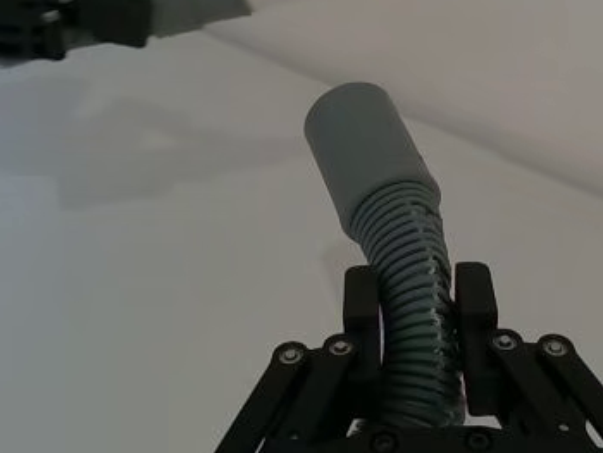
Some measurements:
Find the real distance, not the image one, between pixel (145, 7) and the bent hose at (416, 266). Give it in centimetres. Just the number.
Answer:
12.9
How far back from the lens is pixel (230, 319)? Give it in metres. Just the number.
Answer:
0.314
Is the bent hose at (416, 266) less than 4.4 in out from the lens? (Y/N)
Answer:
N
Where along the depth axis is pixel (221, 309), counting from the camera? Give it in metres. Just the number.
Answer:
0.319
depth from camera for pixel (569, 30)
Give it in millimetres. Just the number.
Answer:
340
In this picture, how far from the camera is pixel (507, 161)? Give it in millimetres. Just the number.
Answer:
400
